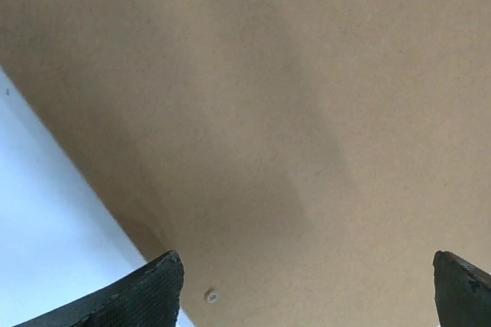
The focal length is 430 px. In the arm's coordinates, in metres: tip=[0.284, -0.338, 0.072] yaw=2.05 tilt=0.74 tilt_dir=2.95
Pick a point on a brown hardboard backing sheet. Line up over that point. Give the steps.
Brown hardboard backing sheet: pixel (320, 123)
Going straight down, the gripper lands at: (263, 229)
Error right in the picture ≈ 0.028 m
Error up in the picture ≈ 0.043 m
Picture right, in the arm's axes = (cos(yaw), sin(yaw)) = (cos(2.05), sin(2.05)) = (-0.461, 0.887)
Picture up, in the arm's axes = (-sin(yaw), cos(yaw)) = (-0.887, -0.461)
Move = error right × picture right + error up × picture up = 0.028 × (-0.461, 0.887) + 0.043 × (-0.887, -0.461) = (-0.051, 0.005) m
Goal = tip + move = (0.284, -0.338) + (-0.051, 0.005) = (0.233, -0.333) m
Distance to move = √((-0.051)² + 0.005²) = 0.051 m
Already lined up (within 0.02 m)? 0.051 ≥ 0.02, so no
